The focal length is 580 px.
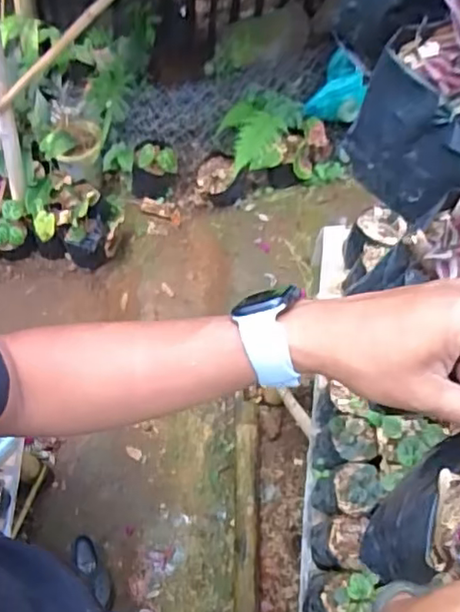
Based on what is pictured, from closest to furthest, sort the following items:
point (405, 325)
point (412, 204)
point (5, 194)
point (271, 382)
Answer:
point (405, 325) → point (271, 382) → point (412, 204) → point (5, 194)

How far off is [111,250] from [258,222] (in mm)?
572

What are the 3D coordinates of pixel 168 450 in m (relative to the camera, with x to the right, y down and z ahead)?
(-0.216, 0.499, 1.905)

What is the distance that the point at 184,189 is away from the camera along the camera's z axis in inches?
94.90

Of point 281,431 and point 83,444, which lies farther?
point 83,444

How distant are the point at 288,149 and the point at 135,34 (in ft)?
2.322

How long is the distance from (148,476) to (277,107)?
1395 mm

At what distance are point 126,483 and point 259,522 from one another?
54.0 cm

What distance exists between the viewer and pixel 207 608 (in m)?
1.554

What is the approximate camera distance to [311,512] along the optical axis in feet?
3.335

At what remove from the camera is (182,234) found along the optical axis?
2.353m

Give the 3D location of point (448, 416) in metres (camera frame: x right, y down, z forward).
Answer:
(0.125, 0.071, 0.369)

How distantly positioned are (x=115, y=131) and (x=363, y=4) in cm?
179.6

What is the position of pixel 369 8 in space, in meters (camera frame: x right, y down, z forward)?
(0.137, -0.306, 0.765)

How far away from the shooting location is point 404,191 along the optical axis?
650mm

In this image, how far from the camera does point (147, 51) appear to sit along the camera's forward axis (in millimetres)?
2402

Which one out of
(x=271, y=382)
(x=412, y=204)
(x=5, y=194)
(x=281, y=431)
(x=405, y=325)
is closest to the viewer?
(x=405, y=325)

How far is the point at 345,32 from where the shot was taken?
31.86 inches

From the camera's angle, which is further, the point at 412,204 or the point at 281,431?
the point at 281,431

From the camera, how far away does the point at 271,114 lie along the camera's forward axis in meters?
2.329

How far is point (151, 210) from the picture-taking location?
2.315m

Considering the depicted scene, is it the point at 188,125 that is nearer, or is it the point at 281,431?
the point at 281,431

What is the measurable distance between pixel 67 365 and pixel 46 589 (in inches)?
7.25
